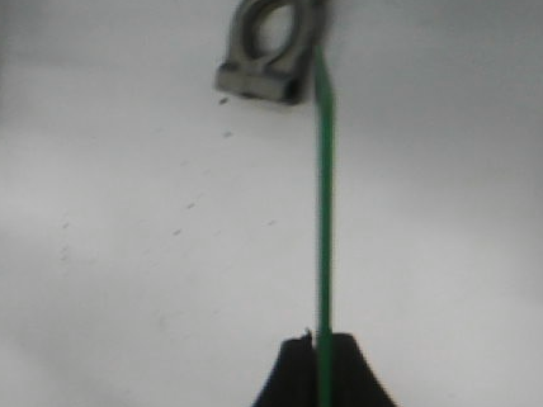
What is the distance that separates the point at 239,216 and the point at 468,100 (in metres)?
0.108

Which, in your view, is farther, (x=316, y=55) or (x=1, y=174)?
(x=1, y=174)

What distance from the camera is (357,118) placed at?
236mm

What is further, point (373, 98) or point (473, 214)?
point (373, 98)

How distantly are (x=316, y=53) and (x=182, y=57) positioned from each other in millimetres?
77

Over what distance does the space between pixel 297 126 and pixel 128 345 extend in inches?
5.46

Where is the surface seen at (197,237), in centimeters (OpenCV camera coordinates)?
(-3.3, 1.5, 28.3)

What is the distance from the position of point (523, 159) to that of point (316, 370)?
131 millimetres

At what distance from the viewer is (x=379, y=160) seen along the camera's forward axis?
22.9 centimetres

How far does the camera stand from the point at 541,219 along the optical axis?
0.193m

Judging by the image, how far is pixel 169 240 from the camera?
294mm

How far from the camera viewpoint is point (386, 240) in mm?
226

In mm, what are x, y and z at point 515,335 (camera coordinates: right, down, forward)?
(78, 42, 195)

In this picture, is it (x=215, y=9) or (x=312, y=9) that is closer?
(x=312, y=9)

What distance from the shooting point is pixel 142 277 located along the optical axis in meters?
0.303

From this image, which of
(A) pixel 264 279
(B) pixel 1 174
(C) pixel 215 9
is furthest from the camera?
(B) pixel 1 174

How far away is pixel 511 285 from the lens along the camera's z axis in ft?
0.645

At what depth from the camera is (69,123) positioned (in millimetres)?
347

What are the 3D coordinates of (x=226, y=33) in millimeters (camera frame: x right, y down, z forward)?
(-20, -75, 280)

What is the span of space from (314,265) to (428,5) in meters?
0.105

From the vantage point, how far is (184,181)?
0.290m

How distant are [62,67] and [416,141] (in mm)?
218

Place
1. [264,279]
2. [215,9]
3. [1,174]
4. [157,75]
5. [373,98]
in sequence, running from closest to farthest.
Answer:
1. [373,98]
2. [264,279]
3. [215,9]
4. [157,75]
5. [1,174]
